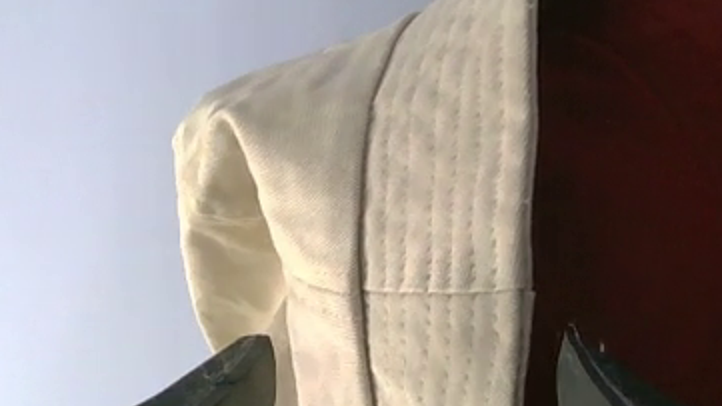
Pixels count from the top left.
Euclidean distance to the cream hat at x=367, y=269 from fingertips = 40mm
